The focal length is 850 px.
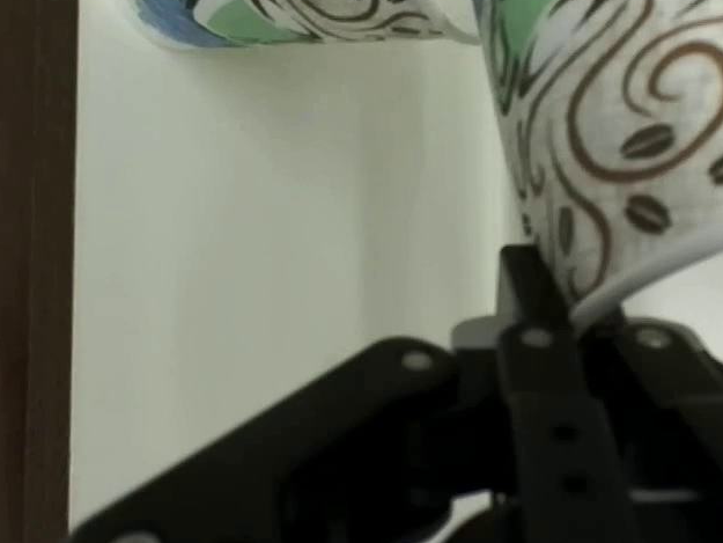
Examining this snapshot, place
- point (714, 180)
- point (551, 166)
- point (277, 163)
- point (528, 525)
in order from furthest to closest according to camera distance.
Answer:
1. point (277, 163)
2. point (551, 166)
3. point (714, 180)
4. point (528, 525)

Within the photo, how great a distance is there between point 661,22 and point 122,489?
215 mm

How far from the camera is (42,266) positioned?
263mm

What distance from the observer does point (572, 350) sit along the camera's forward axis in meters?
0.12

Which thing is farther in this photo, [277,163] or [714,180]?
[277,163]

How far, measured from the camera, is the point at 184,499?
0.310ft

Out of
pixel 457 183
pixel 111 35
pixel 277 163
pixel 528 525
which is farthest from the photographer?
pixel 457 183

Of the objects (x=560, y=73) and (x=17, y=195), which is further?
(x=17, y=195)

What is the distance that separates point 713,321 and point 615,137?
0.07 meters

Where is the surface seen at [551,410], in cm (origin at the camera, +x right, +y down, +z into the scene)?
(2.3, 1.7, 10.2)

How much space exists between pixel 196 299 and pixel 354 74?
14.1 centimetres

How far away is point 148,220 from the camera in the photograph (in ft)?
0.92

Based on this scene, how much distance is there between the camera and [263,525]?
92 mm

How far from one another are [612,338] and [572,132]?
37 millimetres

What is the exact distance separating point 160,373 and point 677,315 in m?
0.17

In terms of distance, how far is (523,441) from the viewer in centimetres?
9.6

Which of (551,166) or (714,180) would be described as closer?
(714,180)

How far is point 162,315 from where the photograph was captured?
0.29 meters

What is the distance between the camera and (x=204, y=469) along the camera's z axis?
0.326 ft

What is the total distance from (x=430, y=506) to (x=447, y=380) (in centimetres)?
2.0

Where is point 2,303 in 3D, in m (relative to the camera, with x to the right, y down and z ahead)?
(-0.113, 0.010, 0.274)

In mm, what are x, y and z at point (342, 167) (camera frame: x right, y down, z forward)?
(-8, -47, 377)

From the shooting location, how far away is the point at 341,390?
0.373 ft
